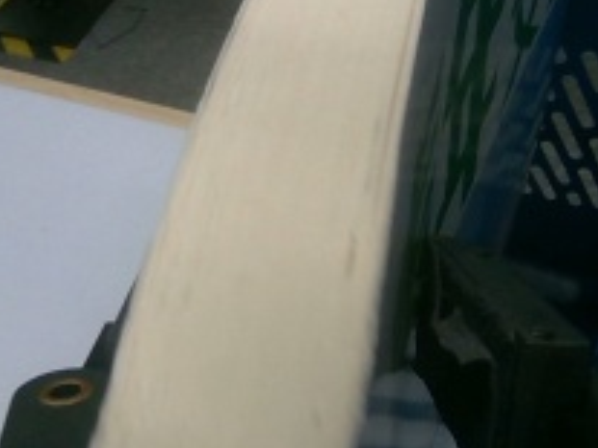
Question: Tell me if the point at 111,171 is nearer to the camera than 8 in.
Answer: nope

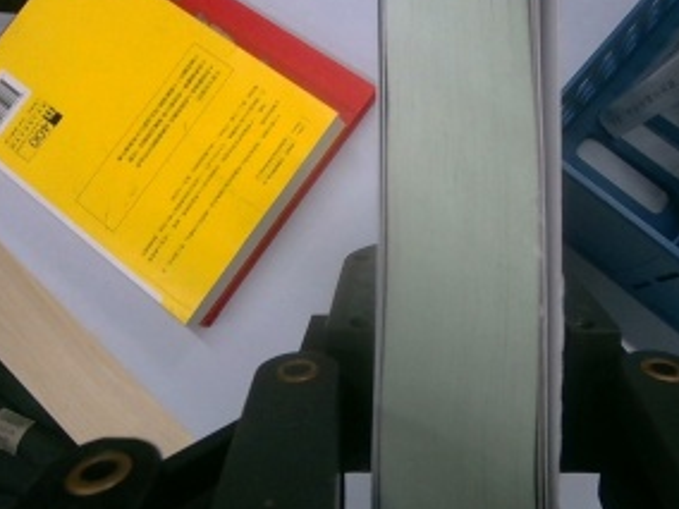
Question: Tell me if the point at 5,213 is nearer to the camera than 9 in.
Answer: nope

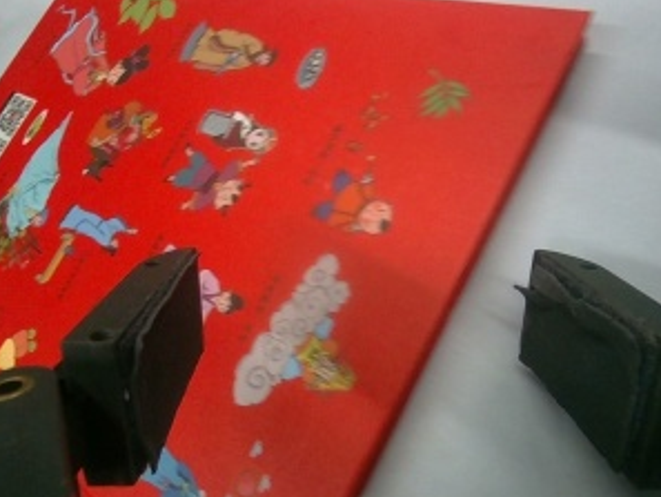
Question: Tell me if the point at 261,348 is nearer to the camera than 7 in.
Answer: yep

